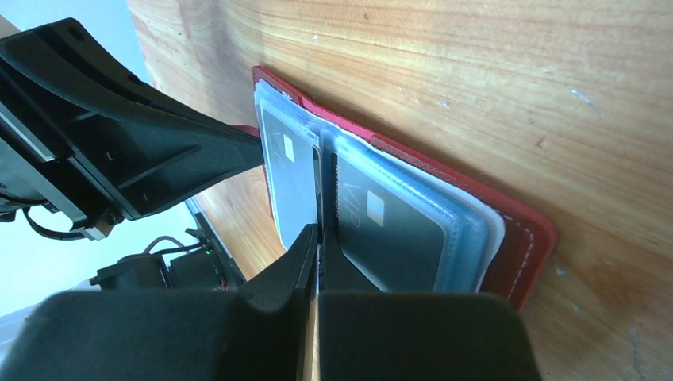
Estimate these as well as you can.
depth margin the surface at <293, 126> over the surface at <154, 323> (cm): 11.5
the surface at <140, 110> z distance from camera (cm): 17.1
distance camera to the surface at <600, 319> (cm): 7.5
